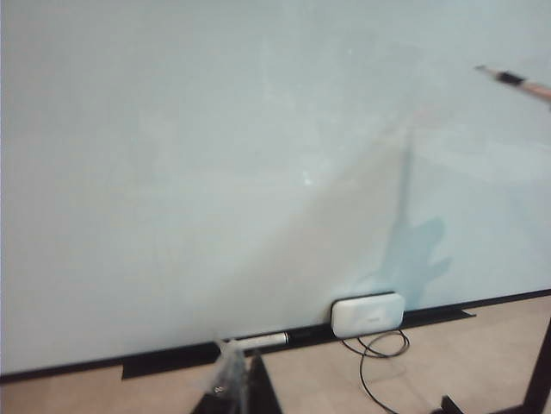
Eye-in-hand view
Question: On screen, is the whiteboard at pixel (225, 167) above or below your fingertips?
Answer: The whiteboard at pixel (225, 167) appears above the fingertips in the photo.

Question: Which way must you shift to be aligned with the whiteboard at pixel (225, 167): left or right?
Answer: Easy: left.

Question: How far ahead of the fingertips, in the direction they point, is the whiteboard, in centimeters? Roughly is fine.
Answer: 41 centimetres from the fingertips.

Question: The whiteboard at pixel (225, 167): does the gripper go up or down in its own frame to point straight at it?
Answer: Shift down.

